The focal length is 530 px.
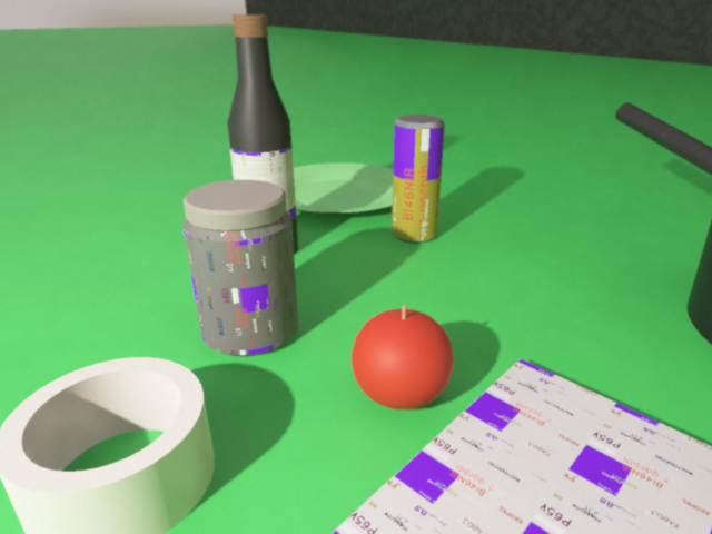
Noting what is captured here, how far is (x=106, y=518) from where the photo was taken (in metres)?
0.255

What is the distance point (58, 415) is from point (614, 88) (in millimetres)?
1770

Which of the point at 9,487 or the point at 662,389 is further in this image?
the point at 662,389

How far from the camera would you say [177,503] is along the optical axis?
0.911 ft

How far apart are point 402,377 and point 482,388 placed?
3.27 inches

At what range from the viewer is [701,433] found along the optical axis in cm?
33.0

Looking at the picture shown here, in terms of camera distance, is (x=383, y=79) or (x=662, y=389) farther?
(x=383, y=79)

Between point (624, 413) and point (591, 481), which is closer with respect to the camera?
point (591, 481)

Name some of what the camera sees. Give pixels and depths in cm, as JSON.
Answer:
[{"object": "jar", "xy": [241, 265], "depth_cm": 36.8}, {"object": "bottle", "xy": [259, 116], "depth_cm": 49.0}, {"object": "plate", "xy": [343, 187], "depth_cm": 75.6}, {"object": "can", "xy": [416, 177], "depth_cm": 55.4}]

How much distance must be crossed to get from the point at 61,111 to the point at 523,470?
4.321 feet

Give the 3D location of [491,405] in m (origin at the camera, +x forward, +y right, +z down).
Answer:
(0.340, 0.089, 0.090)

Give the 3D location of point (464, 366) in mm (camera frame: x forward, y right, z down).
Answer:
(395, 82, 75)

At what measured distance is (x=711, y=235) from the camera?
42.0 centimetres

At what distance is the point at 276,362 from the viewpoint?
0.403 meters

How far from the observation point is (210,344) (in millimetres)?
408

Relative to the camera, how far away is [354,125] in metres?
1.138

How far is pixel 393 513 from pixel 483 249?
361 millimetres

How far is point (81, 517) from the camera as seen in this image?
251 millimetres
